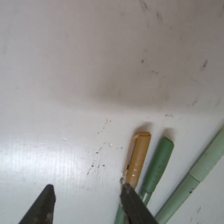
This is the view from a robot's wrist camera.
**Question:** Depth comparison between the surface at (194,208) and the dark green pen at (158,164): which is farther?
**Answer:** The surface at (194,208) is more distant.

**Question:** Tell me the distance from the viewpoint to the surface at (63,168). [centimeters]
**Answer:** It's about 15.7 cm away.

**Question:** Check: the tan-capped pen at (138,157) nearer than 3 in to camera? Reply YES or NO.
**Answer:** NO

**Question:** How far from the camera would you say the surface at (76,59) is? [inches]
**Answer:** Estimated at 5.3 in.

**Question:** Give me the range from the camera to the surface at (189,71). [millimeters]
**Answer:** Approximately 154 mm.

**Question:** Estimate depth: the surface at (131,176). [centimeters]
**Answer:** Its depth is about 16.0 cm.

